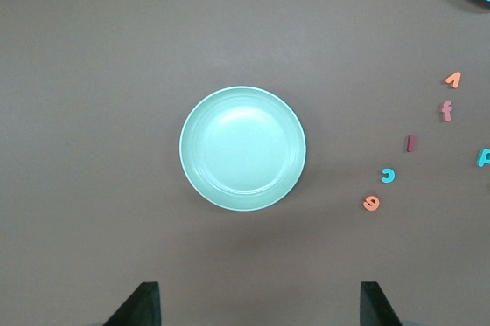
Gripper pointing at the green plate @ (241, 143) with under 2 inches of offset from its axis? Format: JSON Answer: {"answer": false}
